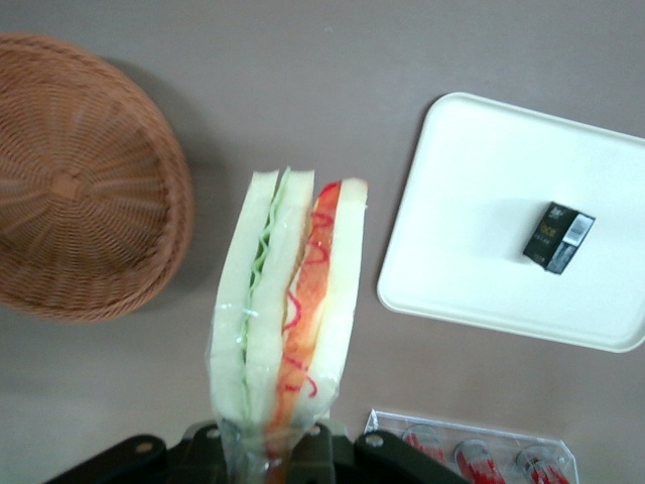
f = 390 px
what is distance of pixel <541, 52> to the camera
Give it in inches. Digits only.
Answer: 16.1
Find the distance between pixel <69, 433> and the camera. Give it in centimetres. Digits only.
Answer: 55.6
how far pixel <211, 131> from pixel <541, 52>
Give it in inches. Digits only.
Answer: 14.3
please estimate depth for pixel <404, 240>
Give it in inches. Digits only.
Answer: 18.6
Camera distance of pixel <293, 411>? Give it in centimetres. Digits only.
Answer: 10.9
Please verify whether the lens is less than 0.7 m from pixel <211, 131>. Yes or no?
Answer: Yes.
